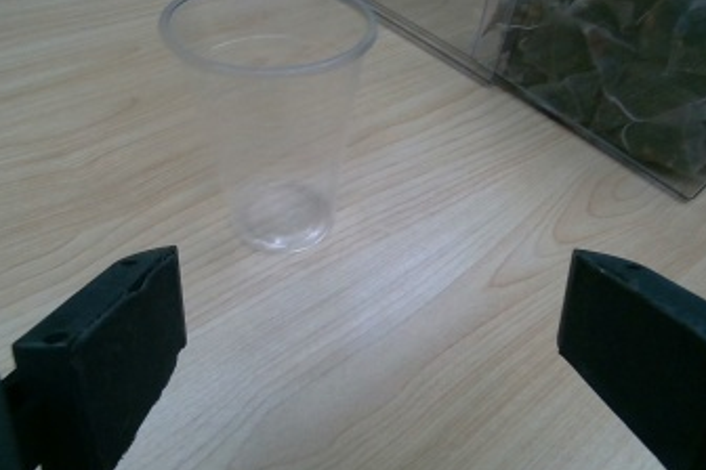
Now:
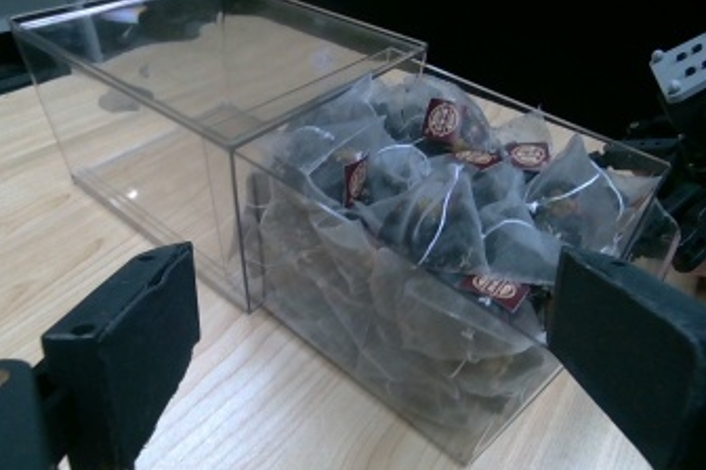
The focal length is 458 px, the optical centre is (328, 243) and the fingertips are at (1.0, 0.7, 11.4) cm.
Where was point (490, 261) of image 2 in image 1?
out of view
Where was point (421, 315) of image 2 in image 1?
[703, 24]
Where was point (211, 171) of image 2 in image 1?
out of view
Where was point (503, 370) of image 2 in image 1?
out of view
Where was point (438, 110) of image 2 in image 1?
out of view
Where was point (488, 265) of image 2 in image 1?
out of view
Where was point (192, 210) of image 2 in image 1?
out of view
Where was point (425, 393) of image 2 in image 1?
[669, 125]
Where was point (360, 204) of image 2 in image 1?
out of view
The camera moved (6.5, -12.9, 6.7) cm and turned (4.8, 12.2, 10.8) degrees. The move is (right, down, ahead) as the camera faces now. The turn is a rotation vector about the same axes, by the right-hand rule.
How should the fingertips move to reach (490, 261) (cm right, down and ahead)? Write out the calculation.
Match in image 1: out of view, so can't triangulate
Depth by eye ≈ 17.2 cm
Right of the camera = (x - centre x) · depth / focal length = (490 - 328) · 17.2 / 458 = 6.1 cm
Down from the camera = (y - centre y) · depth / focal length = (261 - 243) · 17.2 / 458 = 0.7 cm
From the fingertips = (right, down, depth) - fingertips = (6.1, 0.7, 17.2) - (1.0, 0.7, 11.4) = (5.1, 0.0, 5.8) cm
Is that point where the fingertips would close? no
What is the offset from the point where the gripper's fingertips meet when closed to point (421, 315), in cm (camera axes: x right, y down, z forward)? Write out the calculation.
Match in image 1: (703, 24)
Lens distortion: small
With the camera's turn undone = (703, 24) rotated by (-4.8, -12.2, -10.8) degrees = (518, 45)
Shift in y = 45 - 315 = -270 px
Pixels from centre = 45 - 243 = -198 px
Depth = (focal length · move down - pixels from centre · move ahead) / shift = (458 · (-12.9) - (-198) · 6.7) / (-270) = (-5908.2 - (-1326.6)) / (-270) = -4581.6 / (-270) = 17.0 cm
Right of the camera = (x - centre x) · depth / focal length = (421 - 328) · 17.0 / 458 = 3.5 cm
Down from the camera = (y - centre y) · depth / focal length = (315 - 243) · 17.0 / 458 = 2.7 cm
From the fingertips = (right, down, depth) - fingertips = (3.5, 2.7, 17.0) - (1.0, 0.7, 11.4) = (2.5, 2.0, 5.6) cm
Is that point where the fingertips would close? no
